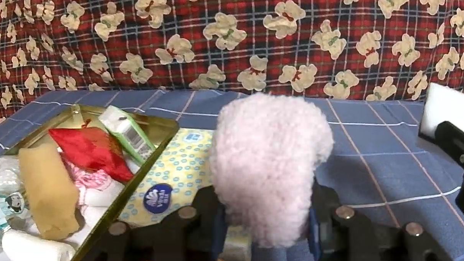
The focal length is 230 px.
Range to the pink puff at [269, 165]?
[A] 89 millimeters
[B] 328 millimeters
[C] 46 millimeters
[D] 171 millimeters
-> A
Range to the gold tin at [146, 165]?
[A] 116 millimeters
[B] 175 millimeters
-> B
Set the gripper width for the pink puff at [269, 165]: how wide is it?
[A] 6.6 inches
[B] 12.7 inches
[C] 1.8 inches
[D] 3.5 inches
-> C
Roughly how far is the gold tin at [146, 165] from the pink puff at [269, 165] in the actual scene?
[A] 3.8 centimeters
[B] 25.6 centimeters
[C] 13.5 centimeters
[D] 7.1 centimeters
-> C
